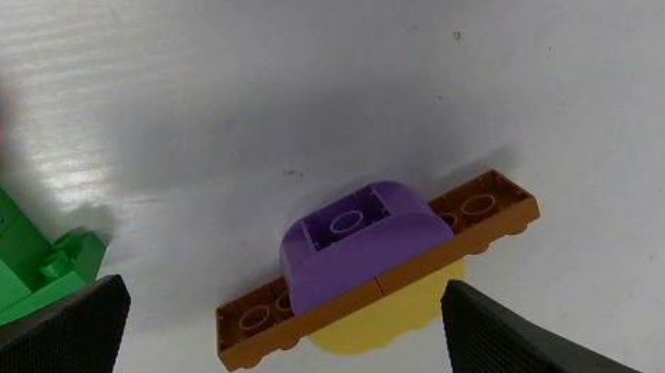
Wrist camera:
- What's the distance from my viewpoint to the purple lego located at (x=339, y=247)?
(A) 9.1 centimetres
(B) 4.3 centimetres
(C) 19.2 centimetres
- (C) 19.2 centimetres
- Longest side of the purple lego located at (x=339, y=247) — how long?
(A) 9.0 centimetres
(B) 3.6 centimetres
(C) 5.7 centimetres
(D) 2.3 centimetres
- (C) 5.7 centimetres
